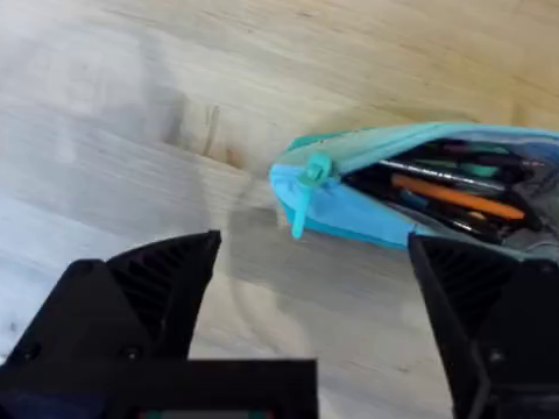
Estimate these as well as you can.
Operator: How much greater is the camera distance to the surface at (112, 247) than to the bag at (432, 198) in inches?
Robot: 2.5 inches
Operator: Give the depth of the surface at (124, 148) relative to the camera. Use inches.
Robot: 15.2 inches
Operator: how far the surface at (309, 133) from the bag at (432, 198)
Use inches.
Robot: 4.7 inches
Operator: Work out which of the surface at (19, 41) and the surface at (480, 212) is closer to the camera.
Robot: the surface at (480, 212)
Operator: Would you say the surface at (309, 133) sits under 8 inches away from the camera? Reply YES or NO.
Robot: NO
